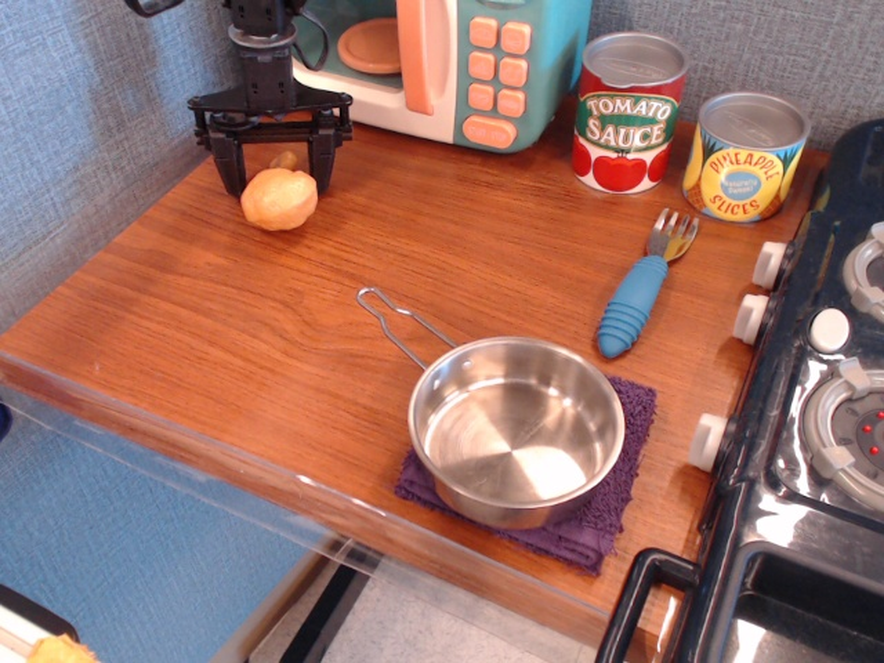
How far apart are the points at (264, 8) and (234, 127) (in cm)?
8.5
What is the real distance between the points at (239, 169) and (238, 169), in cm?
0.8
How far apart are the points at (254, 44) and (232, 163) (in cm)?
8.4
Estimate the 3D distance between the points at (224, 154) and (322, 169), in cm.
6.3
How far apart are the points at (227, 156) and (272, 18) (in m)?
0.096
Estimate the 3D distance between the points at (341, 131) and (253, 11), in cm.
9.4
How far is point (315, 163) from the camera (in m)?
0.552
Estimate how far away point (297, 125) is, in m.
0.547
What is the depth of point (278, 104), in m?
0.525
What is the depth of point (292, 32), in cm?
50.2
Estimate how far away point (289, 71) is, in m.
0.514
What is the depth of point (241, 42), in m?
0.492
